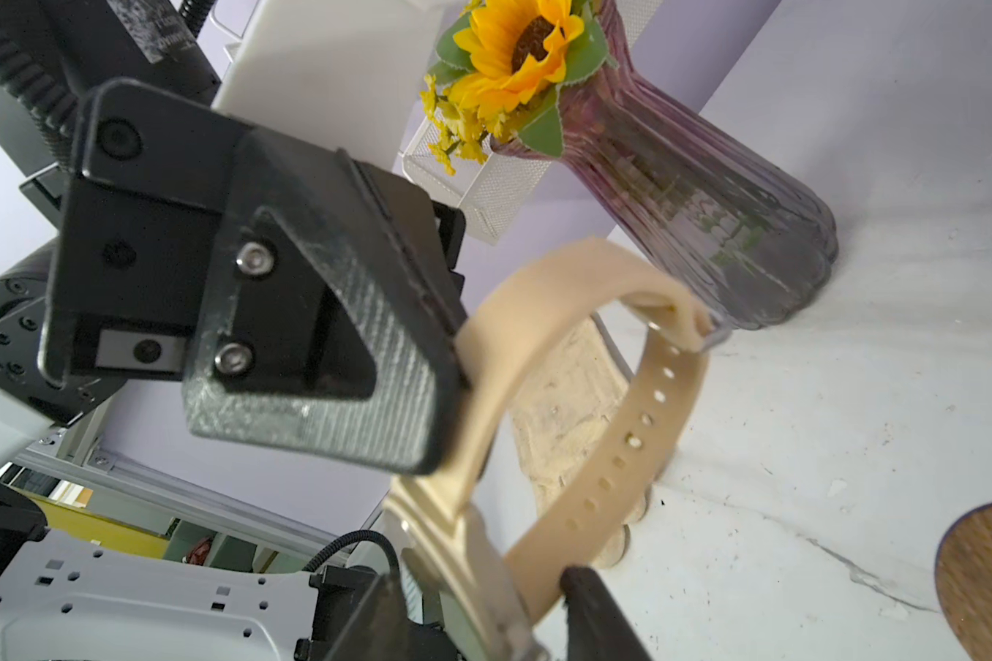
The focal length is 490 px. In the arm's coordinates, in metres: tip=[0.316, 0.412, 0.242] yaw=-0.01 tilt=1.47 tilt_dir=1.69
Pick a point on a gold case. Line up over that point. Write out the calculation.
Gold case: pixel (472, 587)
Where the gripper would land: below the picture
Error right in the picture ≈ 0.020 m
Error up in the picture ≈ -0.013 m (as if seen from straight overhead; perspective puts the point's pixel above the landing spot)
Picture right, in the arm's axes = (cos(yaw), sin(yaw)) = (cos(-0.01), sin(-0.01)) = (1.000, -0.010)
Picture up, in the arm's axes = (-sin(yaw), cos(yaw)) = (0.010, 1.000)
Move = error right × picture right + error up × picture up = 0.020 × (1.000, -0.010) + (-0.013) × (0.010, 1.000) = (0.020, -0.013) m
Goal = tip + move = (0.316, 0.412) + (0.020, -0.013) = (0.336, 0.399) m
Length of the move = √(0.020² + (-0.013)²) = 0.024 m
Lined up already (within 0.02 m)? 0.024 ≥ 0.02, so no
